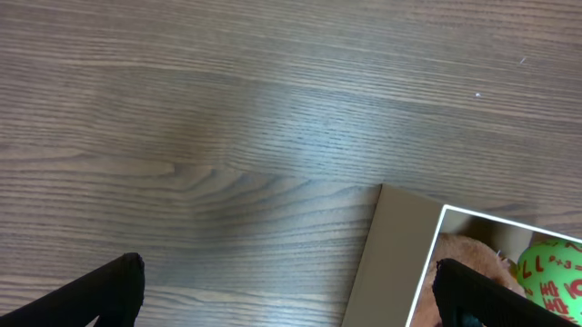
how far away is the green numbered ball seen at (550,262) from the camera in this shot
A) 41.9 cm B) 22.8 cm
B) 22.8 cm

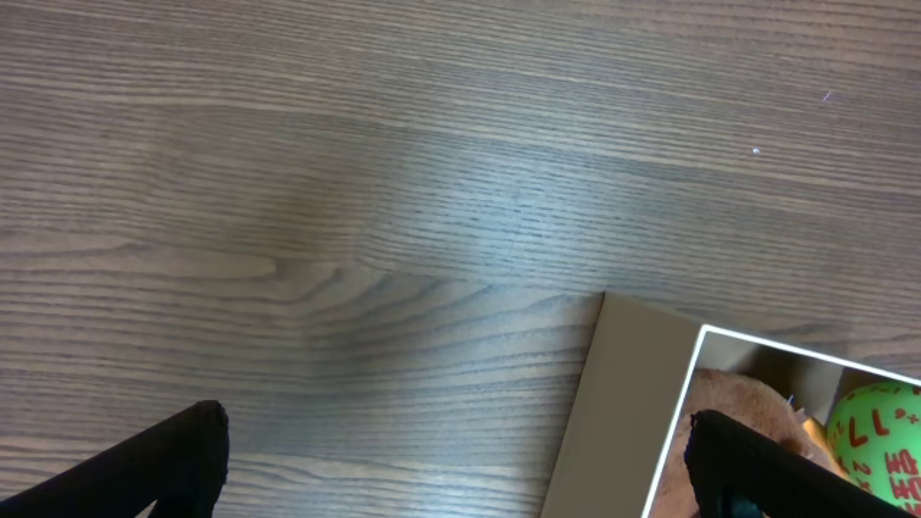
how far away is the green numbered ball seen at (874,422) from the camera in this shot
A) 22.7 cm B) 11.6 cm
A) 22.7 cm

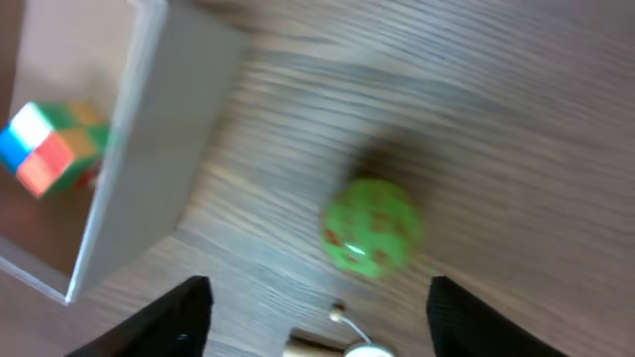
how far away is the green numbered ball seen at (373,229) from the camera in this shot
A) 9.5 cm B) 4.9 cm C) 18.5 cm
C) 18.5 cm

